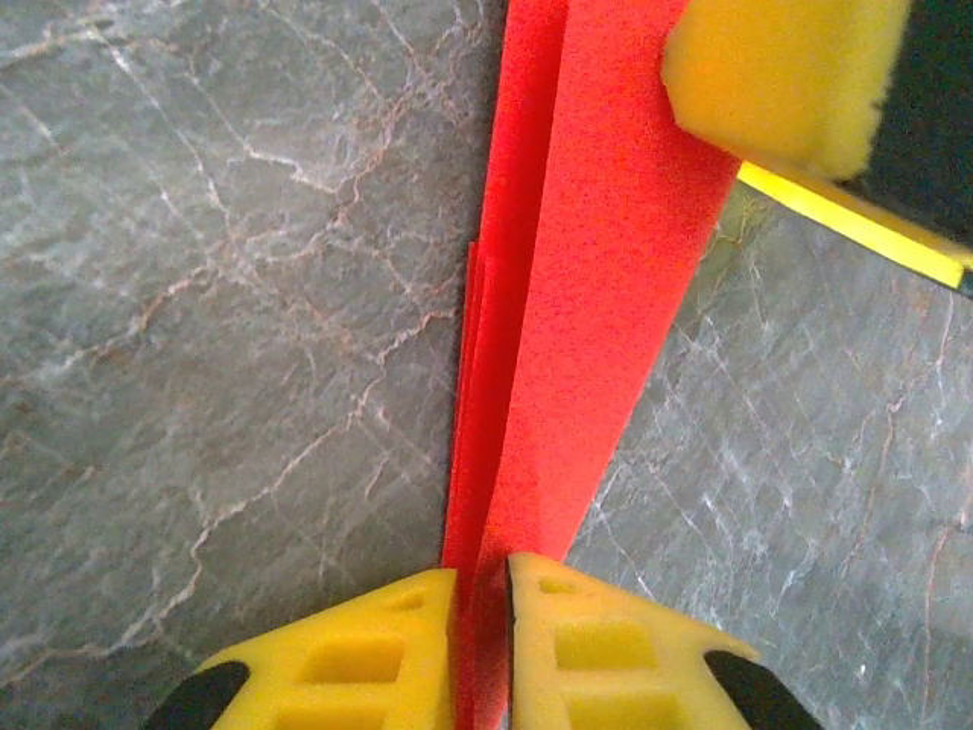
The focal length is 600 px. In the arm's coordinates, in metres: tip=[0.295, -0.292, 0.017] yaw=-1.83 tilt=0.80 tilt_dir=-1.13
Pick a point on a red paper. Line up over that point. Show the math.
Red paper: at (602, 198)
Spot straight below the gripper: (479, 584)
Error right in the picture: about 0.017 m
Error up in the picture: about 0.062 m
Picture right, in the arm's axes = (cos(yaw), sin(yaw)) = (cos(-1.83), sin(-1.83)) = (-0.256, -0.967)
Picture up, in the arm's axes = (-sin(yaw), cos(yaw)) = (0.967, -0.256)
Move = error right * picture right + error up * picture up = 0.017 * (-0.256, -0.967) + 0.062 * (0.967, -0.256) = (0.056, -0.032) m
Target = tip + move = (0.295, -0.292) + (0.056, -0.032) = (0.351, -0.324) m
Distance to move = sqrt(0.056^2 + (-0.032)^2) = 0.064 m
Already lined up (within 0.02 m)? 0.064 >= 0.02, so no
